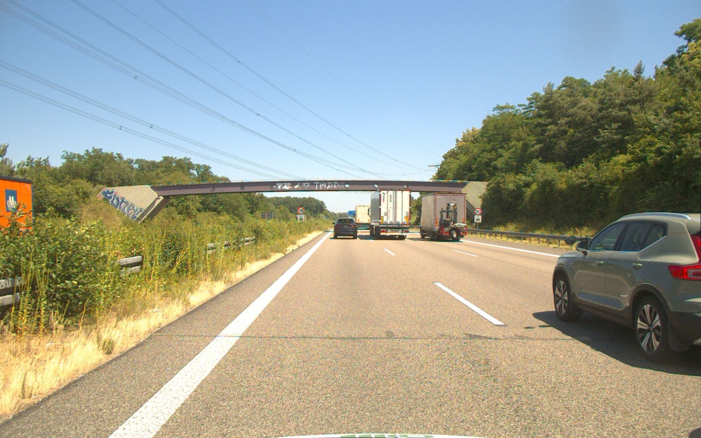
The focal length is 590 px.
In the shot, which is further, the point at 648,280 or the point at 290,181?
the point at 290,181

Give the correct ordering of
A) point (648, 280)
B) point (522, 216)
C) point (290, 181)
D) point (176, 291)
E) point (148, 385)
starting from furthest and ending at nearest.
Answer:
point (290, 181) > point (522, 216) > point (176, 291) > point (648, 280) > point (148, 385)

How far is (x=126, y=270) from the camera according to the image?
10.1m

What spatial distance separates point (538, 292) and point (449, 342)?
5844mm

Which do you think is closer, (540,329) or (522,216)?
(540,329)

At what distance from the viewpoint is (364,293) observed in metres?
12.4

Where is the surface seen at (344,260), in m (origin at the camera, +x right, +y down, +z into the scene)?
(-0.46, 1.62, 22.33)

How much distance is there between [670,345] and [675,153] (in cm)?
2855

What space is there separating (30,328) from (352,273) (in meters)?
11.2

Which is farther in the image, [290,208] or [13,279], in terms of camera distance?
[290,208]

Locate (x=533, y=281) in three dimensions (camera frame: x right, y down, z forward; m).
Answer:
(4.55, 1.61, 15.11)

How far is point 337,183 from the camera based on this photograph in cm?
7954

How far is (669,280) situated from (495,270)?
1222cm

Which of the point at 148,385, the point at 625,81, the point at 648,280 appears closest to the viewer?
the point at 148,385

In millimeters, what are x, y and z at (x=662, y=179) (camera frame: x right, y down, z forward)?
(18356, -2039, 35379)

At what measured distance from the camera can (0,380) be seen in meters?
5.31

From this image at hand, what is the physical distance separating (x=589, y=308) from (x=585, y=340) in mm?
894

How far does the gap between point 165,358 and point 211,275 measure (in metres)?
7.64

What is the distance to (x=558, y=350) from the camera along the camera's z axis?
7.01 meters

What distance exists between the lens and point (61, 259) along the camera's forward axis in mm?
7955

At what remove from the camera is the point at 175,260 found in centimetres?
1330

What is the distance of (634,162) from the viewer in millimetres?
35546

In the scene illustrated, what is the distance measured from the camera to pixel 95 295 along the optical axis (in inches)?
321
